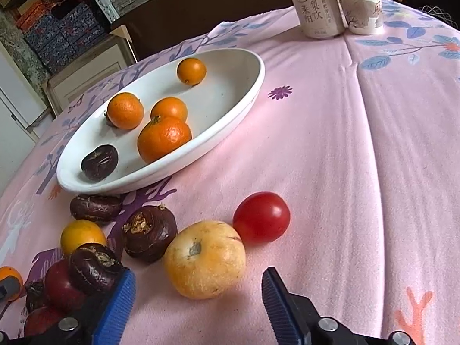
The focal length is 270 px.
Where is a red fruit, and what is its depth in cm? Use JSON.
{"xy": [261, 217], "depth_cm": 13.5}
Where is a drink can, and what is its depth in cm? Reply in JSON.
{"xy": [314, 8], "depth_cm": 25.2}
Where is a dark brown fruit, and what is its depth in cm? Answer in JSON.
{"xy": [100, 162], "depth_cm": 24.7}
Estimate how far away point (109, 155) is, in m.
0.251
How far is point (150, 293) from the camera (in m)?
0.161
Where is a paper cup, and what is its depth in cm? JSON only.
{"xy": [360, 4], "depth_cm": 21.3}
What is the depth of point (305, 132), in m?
0.188
